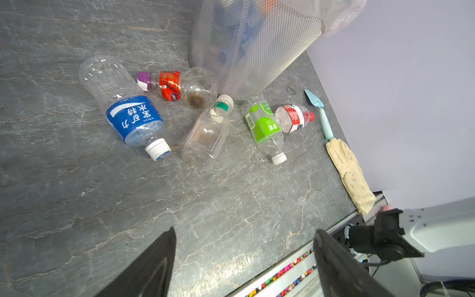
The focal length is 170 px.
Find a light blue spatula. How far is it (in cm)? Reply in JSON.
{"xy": [315, 101], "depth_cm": 60.1}
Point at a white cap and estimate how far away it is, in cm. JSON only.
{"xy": [159, 147], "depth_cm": 25.9}
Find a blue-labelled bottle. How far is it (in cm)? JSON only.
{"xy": [129, 110], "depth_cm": 24.0}
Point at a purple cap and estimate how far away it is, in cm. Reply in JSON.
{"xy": [144, 75], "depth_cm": 30.2}
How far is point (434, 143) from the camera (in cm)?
53.2
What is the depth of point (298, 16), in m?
0.24
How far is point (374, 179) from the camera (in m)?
0.67
